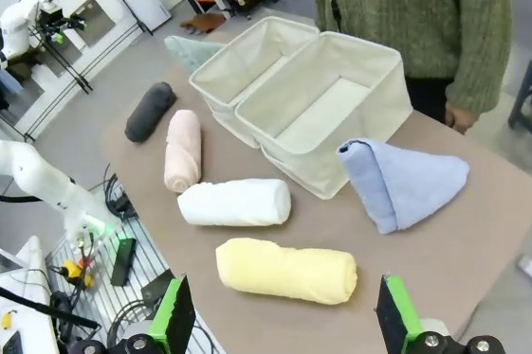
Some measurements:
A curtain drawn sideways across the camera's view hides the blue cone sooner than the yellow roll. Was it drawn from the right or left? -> right
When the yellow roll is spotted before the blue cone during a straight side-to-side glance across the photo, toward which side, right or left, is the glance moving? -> right
